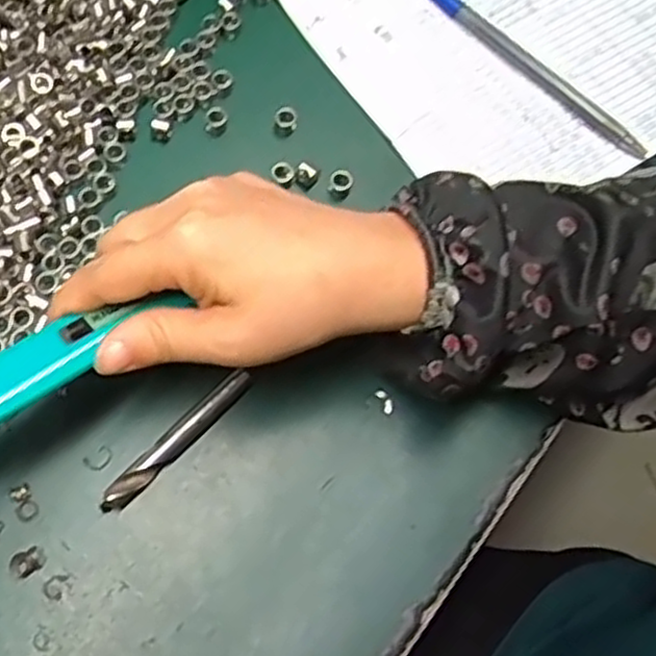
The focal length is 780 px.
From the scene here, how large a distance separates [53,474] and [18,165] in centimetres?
14.3

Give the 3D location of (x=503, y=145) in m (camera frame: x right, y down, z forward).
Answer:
(0.083, -0.089, 0.392)

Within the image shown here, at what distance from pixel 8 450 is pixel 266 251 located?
0.144 metres

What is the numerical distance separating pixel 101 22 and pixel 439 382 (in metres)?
0.251

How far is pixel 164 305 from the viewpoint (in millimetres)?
279

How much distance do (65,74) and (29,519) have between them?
213 mm

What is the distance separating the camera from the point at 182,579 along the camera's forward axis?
0.304 metres

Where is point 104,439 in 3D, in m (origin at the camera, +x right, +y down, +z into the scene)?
(-0.093, 0.047, 0.318)

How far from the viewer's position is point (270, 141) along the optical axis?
38.3 centimetres

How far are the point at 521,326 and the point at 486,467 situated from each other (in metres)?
0.066

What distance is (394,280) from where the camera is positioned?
0.277 meters

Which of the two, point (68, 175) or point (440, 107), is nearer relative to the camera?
point (68, 175)

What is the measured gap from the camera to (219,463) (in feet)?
1.057

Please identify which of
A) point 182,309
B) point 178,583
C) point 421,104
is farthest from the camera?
point 421,104

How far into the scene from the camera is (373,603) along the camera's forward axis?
12.20 inches

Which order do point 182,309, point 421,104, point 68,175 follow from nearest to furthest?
point 182,309 < point 68,175 < point 421,104

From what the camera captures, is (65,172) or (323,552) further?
(65,172)

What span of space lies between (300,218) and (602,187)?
0.369 feet

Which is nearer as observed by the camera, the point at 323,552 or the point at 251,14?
the point at 323,552

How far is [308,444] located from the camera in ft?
1.084

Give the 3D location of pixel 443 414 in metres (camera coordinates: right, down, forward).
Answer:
(0.047, 0.036, 0.341)

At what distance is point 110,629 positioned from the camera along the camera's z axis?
295 millimetres

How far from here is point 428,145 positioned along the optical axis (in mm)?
388
